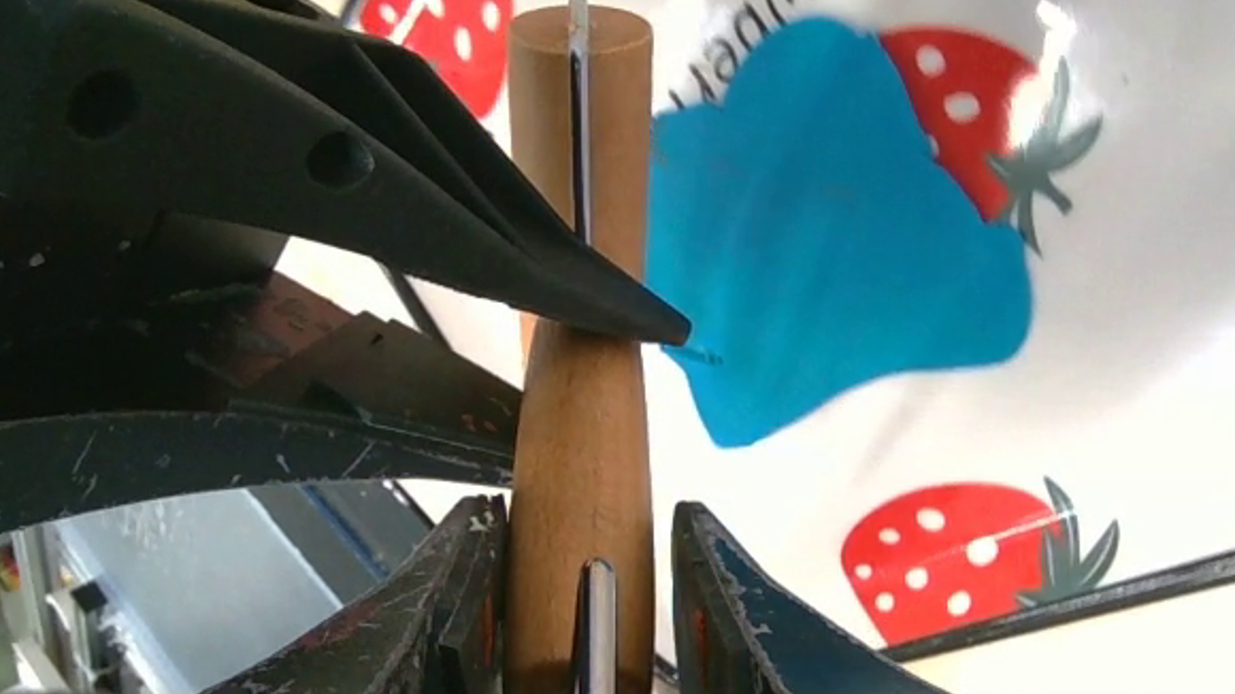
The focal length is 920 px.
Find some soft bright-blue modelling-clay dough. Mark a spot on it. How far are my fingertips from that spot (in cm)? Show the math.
Where the fingertips would meet: at (591, 521), depth ≈ 14.9 cm
Soft bright-blue modelling-clay dough: at (831, 265), depth ≈ 23.9 cm
Ahead = object depth − fingertip depth = 23.9 − 14.9 = 9.0 cm
Right of the fingertips ≈ 6.0 cm
Down from the fingertips ≈ -5.4 cm
Straight-line distance = √(ahead² + right² + down²) = √(9.0² + 6.0² + (-5.4)²) = 12.1 cm
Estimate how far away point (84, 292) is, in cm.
12.8
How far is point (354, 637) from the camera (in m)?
0.090
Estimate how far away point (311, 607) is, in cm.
54.9
